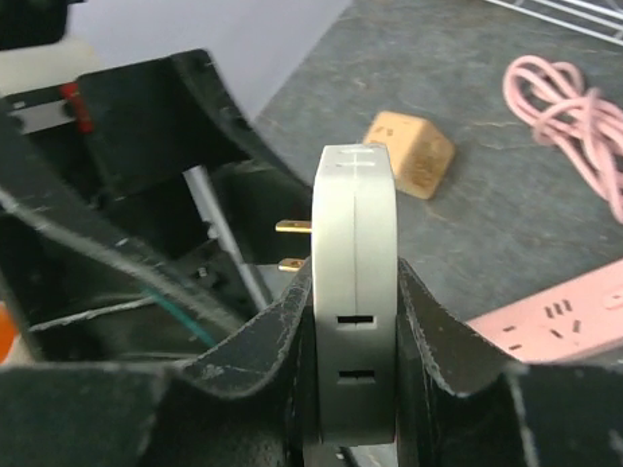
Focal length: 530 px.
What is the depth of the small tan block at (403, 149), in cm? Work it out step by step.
Actual size ≈ 7.8 cm
Edge pixels: (367, 130), (445, 172)
Size in the image = sqrt((445 - 367)^2 + (172 - 130)^2) = 89 px
Depth = focal length * actual size / size in the image = 530 * 7.8 / 89 = 46.4 cm
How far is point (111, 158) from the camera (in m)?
0.205
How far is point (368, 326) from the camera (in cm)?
10.6
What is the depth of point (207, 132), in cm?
22.8
